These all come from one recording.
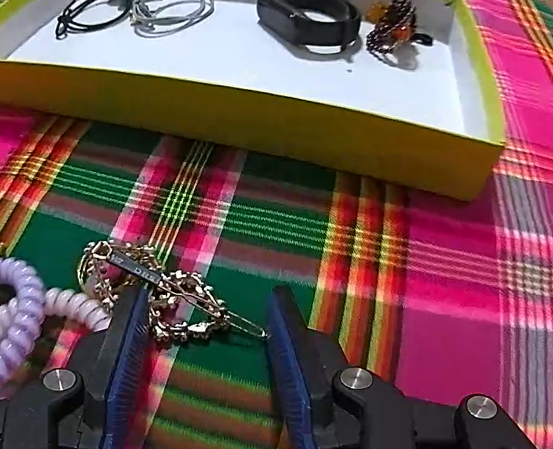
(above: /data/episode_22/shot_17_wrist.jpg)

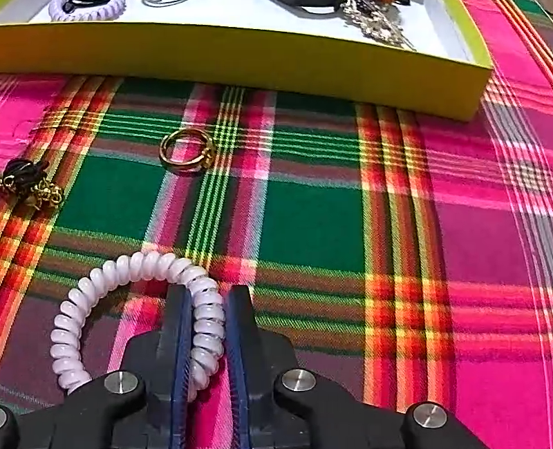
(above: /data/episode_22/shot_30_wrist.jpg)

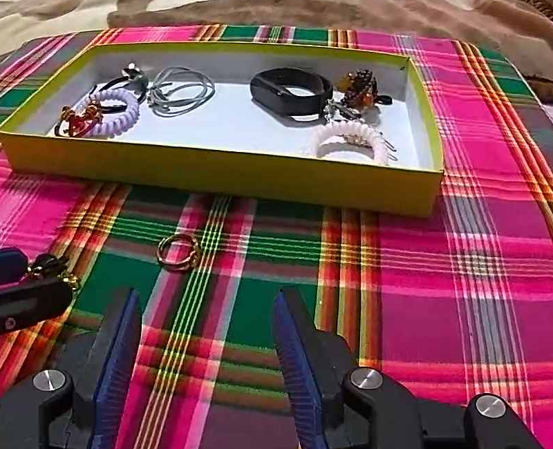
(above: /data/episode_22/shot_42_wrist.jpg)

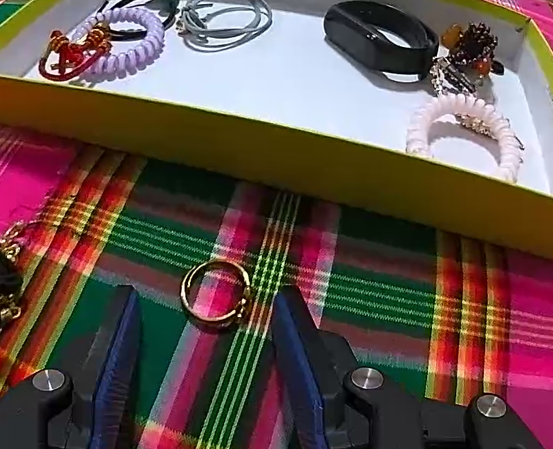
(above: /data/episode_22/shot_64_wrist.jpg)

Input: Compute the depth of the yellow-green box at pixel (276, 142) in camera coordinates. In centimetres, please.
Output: about 13.6 centimeters
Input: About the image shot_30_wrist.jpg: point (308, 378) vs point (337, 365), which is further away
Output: point (337, 365)
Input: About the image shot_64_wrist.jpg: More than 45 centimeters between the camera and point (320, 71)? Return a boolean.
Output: false
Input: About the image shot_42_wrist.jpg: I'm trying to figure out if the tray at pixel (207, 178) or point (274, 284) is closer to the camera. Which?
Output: point (274, 284)
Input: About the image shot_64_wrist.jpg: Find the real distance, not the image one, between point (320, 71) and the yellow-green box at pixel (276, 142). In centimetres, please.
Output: about 8.3 centimeters
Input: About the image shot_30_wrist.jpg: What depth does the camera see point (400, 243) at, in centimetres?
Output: about 15.1 centimeters
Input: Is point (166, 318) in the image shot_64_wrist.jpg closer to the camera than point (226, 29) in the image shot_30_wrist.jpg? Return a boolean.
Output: true
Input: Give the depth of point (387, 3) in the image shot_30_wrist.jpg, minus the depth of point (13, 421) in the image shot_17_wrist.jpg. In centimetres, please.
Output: 18.2 centimeters
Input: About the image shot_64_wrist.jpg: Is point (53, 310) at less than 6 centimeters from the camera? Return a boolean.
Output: false
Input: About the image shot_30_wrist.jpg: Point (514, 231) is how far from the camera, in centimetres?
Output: about 15.9 centimeters
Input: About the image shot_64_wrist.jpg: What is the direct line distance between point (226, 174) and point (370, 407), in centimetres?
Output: about 10.6 centimeters
